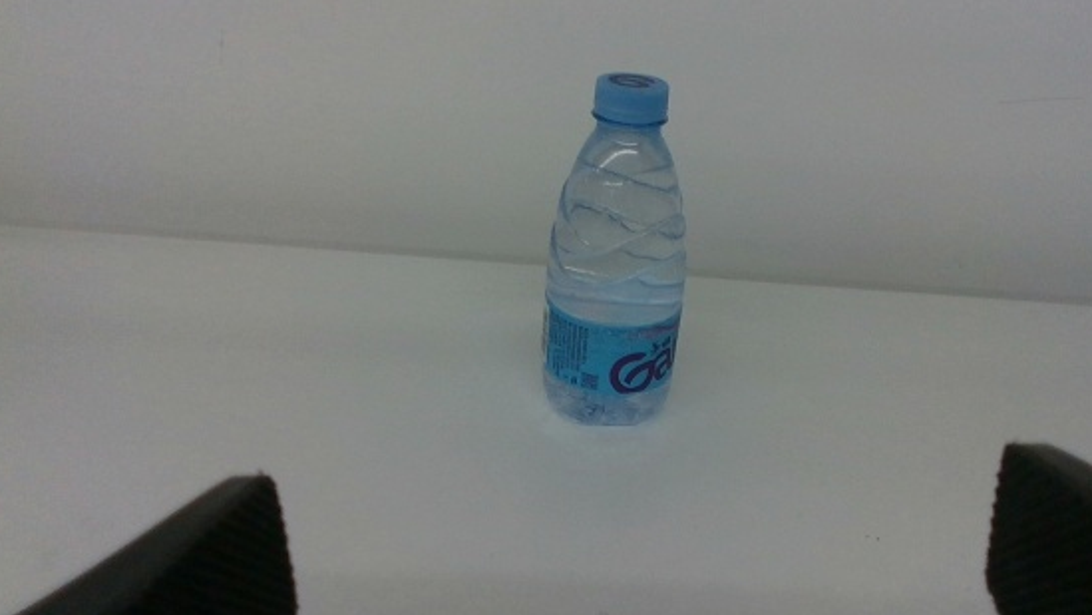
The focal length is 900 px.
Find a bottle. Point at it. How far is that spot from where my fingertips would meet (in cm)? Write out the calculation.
Where the fingertips would meet: pixel (650, 554), depth ≈ 11.9 cm
Bottle: pixel (615, 259), depth ≈ 38.7 cm
Ahead = object depth − fingertip depth = 38.7 − 11.9 = 26.8 cm
Right of the fingertips ≈ 0.2 cm
Down from the fingertips ≈ -5.4 cm
Total distance = √(ahead² + right² + down²) = √(26.8² + 0.2² + (-5.4)²) = 27.3 cm
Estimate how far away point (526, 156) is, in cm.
61.6
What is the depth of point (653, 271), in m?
0.392
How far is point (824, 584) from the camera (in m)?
0.370
